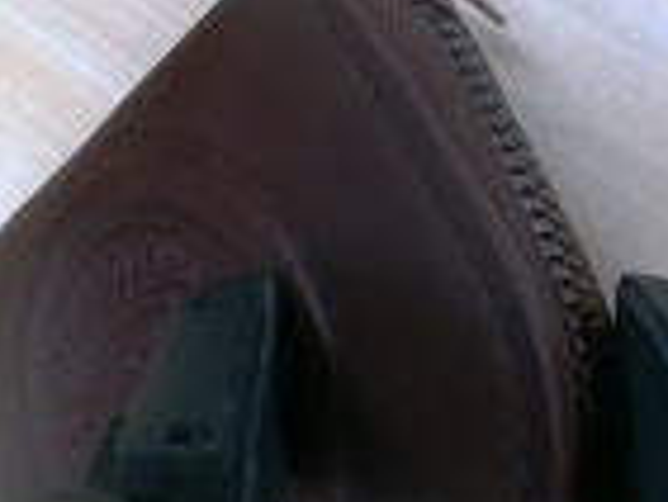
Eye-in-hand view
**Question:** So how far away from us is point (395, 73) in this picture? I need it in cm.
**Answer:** Approximately 10.1 centimetres.

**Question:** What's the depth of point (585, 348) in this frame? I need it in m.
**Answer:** Approximately 0.096 metres.

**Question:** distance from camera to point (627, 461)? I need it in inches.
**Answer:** Approximately 3.9 inches.

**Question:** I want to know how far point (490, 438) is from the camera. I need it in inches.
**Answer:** Approximately 3.8 inches.

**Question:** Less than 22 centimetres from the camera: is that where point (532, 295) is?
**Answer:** Yes.

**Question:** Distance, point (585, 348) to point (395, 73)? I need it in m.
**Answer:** Approximately 0.032 metres.

